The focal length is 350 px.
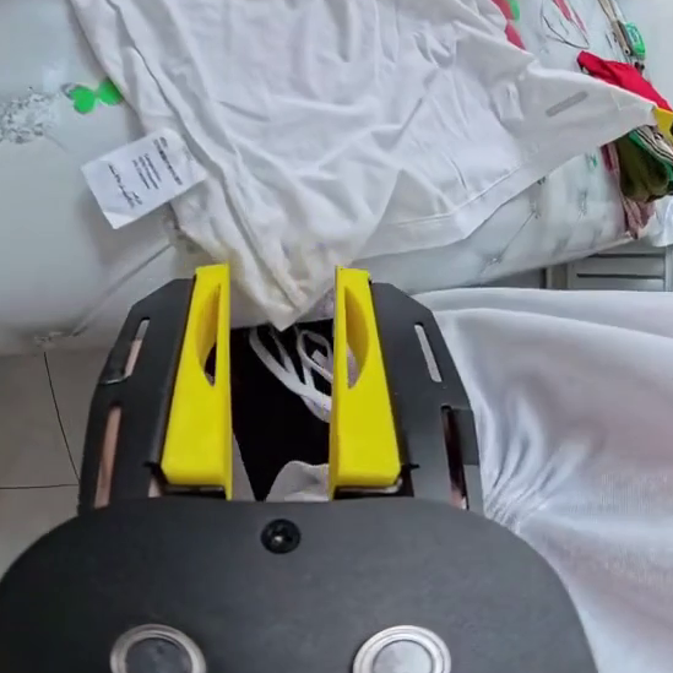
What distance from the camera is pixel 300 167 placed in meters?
0.222

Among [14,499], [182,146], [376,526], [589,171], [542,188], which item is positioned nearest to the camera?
[376,526]

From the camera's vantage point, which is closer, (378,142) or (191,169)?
(191,169)

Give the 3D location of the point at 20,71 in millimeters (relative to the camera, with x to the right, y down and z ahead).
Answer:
(-202, -161, 113)

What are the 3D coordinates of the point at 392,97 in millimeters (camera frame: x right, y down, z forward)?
(58, -212, 262)

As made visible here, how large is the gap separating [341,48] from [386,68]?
0.050 m

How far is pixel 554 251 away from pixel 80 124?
59.7 centimetres

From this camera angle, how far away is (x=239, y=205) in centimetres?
19.7

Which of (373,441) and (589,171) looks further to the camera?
(589,171)

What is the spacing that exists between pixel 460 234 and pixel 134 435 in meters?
0.323

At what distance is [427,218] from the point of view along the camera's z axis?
11.60 inches

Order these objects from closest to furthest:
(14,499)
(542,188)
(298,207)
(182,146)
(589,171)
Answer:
(182,146), (298,207), (542,188), (589,171), (14,499)

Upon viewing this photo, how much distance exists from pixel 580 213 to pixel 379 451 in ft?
2.126

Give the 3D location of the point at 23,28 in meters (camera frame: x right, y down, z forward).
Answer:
(-0.209, -0.199, 0.102)

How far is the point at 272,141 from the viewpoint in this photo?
0.210m

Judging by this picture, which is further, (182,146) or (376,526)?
(182,146)

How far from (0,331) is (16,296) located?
30 millimetres

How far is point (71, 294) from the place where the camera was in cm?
16.8

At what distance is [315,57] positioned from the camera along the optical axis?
0.721ft

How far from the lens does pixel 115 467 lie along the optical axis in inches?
2.39

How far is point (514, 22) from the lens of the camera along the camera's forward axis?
14.90 inches

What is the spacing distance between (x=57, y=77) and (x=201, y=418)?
0.778 ft

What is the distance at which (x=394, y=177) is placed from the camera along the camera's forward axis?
261 mm
